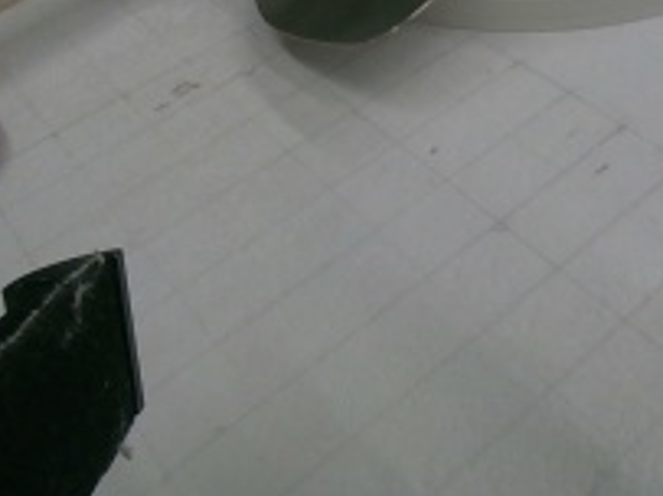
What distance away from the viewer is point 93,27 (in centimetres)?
25.5

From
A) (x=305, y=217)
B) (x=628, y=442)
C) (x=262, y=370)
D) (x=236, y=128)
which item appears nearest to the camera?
(x=628, y=442)

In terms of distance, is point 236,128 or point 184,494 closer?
point 184,494

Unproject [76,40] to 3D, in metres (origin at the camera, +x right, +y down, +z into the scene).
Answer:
(-0.086, -0.071, 0.251)

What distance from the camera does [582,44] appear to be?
21.0 cm

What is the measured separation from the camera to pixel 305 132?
0.205 metres

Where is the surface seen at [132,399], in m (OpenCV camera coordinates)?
(-0.024, 0.019, 0.091)

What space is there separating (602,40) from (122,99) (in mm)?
149

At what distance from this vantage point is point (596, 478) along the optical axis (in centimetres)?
13.3

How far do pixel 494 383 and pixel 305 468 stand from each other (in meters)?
0.043

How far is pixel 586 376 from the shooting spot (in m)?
0.146

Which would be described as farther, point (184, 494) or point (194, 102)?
point (194, 102)

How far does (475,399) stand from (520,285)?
0.031m

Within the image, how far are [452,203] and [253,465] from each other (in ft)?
0.262

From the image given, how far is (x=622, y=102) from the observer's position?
19.2cm

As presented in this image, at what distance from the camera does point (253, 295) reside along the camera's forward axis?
17.4cm

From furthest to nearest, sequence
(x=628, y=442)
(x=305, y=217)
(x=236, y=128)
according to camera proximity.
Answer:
(x=236, y=128)
(x=305, y=217)
(x=628, y=442)

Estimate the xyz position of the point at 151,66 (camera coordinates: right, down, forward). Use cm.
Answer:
(-5.8, -5.9, 23.6)

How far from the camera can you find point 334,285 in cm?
17.1

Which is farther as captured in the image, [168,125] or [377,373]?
[168,125]

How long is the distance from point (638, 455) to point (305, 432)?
0.067 metres

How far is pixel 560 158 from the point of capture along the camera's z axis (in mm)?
184

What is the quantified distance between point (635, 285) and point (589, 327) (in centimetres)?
1.6
